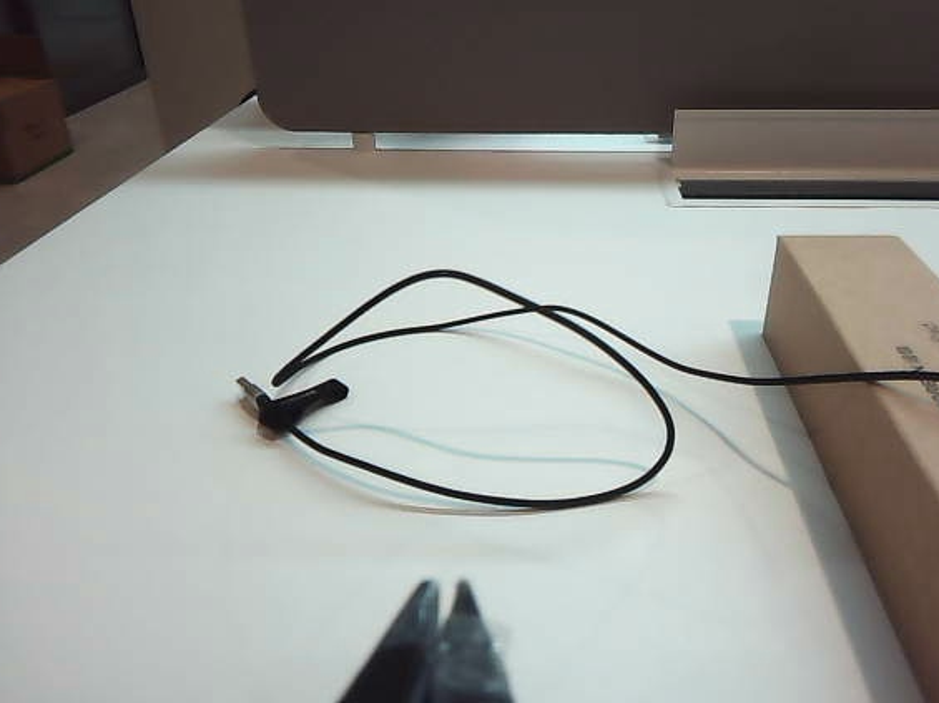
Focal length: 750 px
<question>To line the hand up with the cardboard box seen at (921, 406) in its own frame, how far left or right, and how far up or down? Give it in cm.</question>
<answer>15.8 cm to the right, 9.1 cm down</answer>
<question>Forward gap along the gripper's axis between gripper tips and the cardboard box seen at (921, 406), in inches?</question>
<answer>approx. 6.6 in</answer>
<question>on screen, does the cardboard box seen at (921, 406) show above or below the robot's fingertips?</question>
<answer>above</answer>
